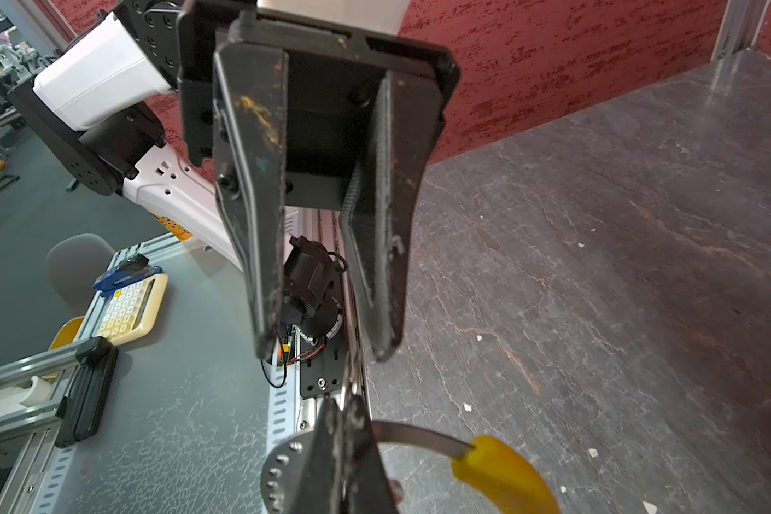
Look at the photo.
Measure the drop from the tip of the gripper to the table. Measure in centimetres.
36.1 centimeters

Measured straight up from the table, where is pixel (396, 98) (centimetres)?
39.5 centimeters

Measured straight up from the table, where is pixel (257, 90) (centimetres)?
41.7 centimeters

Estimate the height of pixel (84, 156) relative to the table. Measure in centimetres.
34.5 centimeters

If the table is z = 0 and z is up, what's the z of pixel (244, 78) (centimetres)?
42.0 centimeters

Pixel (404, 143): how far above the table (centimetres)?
38.7 centimeters

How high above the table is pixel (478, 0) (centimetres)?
21.7 centimeters

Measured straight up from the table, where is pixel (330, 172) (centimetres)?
36.6 centimeters

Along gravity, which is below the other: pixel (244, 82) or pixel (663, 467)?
pixel (663, 467)

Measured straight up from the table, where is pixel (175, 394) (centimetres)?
0.0 centimeters

